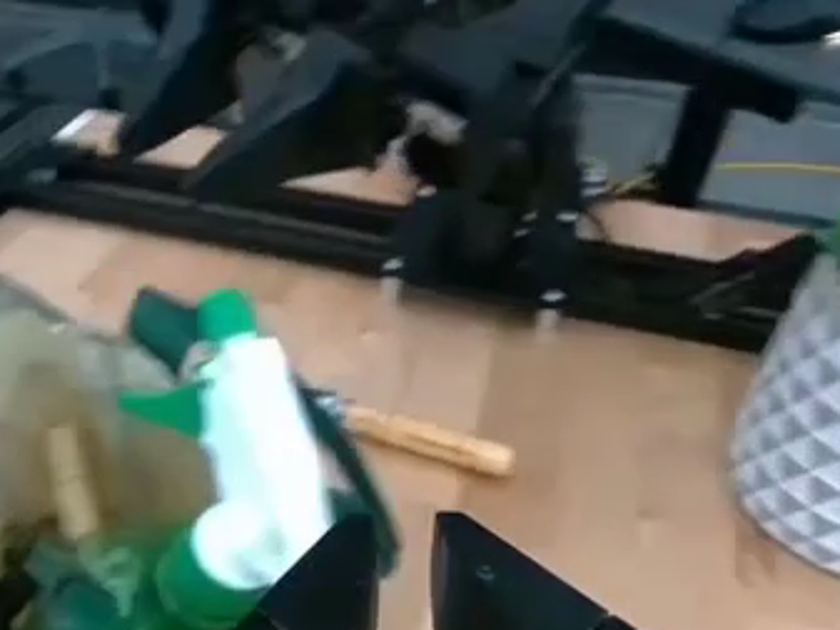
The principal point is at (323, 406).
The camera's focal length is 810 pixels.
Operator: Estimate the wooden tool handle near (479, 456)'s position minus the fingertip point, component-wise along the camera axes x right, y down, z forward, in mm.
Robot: 72, 8, 317
